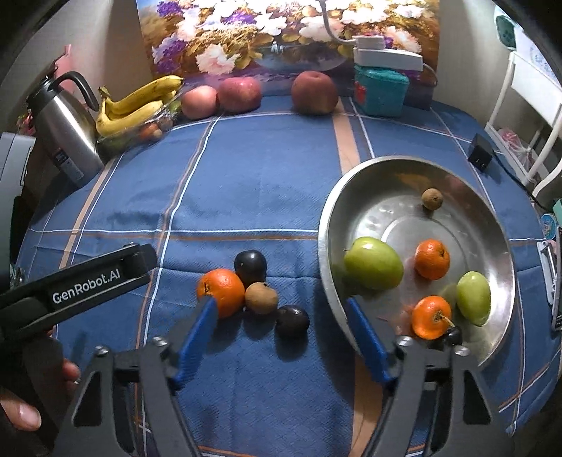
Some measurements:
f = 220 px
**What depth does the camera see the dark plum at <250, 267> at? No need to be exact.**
17 cm

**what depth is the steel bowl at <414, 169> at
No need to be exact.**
20 cm

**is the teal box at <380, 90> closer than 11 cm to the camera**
nope

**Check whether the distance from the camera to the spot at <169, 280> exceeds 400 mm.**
nope

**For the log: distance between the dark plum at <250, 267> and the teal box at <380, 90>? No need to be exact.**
33 cm

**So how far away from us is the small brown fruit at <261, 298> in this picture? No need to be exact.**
16 cm

